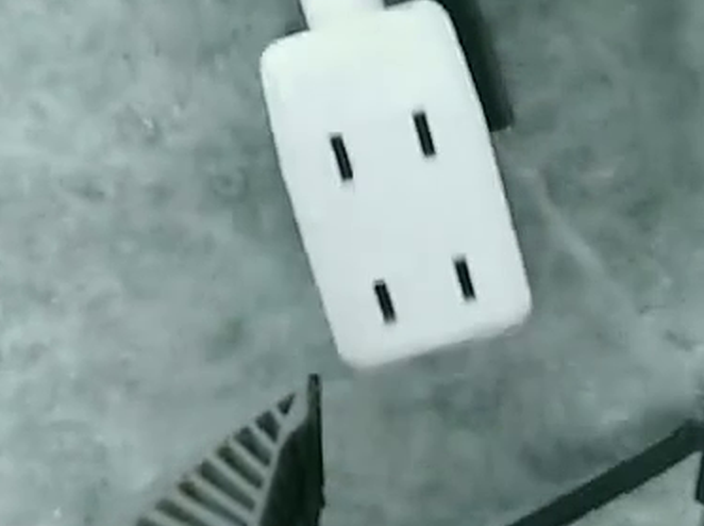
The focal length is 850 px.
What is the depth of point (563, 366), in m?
0.154
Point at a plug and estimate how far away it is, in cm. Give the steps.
Pixel: (372, 106)
Opposite edges: (287, 188), (488, 133)
Size in the image = √((488 - 287)² + (188 - 133)²) = 208 px
Real size ≈ 3.0 cm
Depth = focal length × real size / size in the image = 850 × 3.0 / 208 = 12.3 cm
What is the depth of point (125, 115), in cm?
13.7
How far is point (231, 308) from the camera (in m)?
0.147
